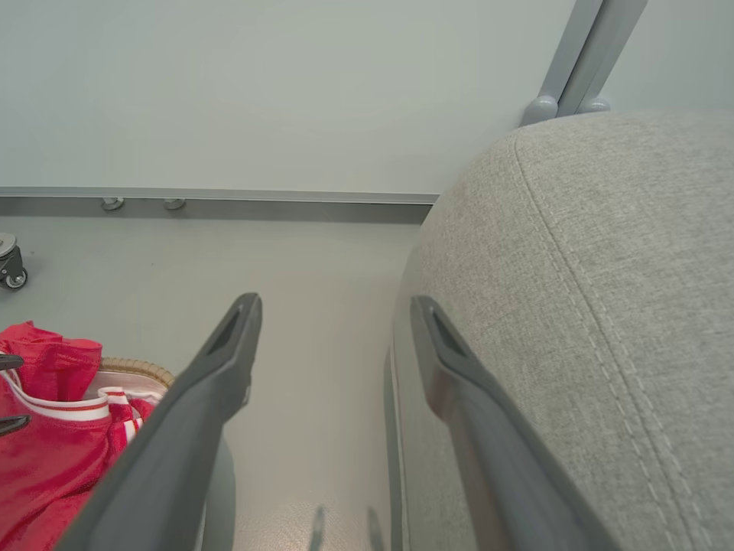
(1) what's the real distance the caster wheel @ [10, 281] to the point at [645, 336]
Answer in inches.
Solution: 27.6
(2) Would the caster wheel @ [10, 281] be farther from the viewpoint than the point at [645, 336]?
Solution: Yes
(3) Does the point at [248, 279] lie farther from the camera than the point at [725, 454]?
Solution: Yes
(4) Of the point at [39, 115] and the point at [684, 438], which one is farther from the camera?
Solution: point at [39, 115]
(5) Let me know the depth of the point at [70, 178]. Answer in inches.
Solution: 20.6
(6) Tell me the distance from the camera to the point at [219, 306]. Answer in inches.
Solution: 20.4
